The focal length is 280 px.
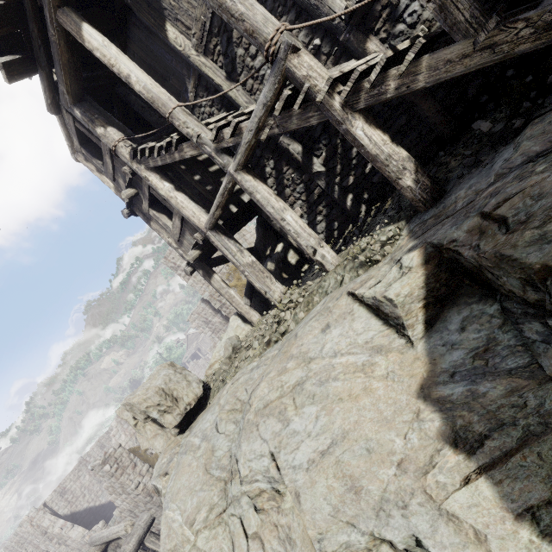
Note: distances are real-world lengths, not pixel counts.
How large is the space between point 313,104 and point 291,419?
466cm

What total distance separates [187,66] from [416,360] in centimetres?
870

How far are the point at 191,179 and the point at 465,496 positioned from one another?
842 cm

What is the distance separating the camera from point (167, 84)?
316 inches

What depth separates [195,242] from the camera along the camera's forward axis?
8430mm

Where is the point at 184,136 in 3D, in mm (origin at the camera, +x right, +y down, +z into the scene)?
(-2062, -3127, 6195)

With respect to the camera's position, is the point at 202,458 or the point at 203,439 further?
the point at 203,439

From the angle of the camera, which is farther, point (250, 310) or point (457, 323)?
point (250, 310)

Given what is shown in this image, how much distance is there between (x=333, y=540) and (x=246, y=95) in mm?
8468

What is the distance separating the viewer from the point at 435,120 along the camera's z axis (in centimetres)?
523

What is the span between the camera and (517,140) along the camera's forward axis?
10.8 ft

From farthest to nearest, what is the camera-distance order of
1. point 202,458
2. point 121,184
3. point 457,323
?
point 121,184 > point 202,458 > point 457,323

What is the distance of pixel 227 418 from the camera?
558 cm

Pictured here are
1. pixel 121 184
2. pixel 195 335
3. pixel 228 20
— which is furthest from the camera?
pixel 195 335

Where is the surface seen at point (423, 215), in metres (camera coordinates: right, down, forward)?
(2.21, -0.92, 4.16)

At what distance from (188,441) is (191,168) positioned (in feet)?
24.1

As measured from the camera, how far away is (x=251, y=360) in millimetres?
6641

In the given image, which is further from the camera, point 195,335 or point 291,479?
point 195,335

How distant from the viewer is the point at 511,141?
11.2 ft

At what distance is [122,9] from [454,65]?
336 inches

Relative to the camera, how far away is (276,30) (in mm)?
3824

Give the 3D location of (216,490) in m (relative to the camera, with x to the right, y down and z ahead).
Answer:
(-1.09, 3.95, 5.08)

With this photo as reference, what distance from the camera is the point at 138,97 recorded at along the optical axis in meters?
8.49
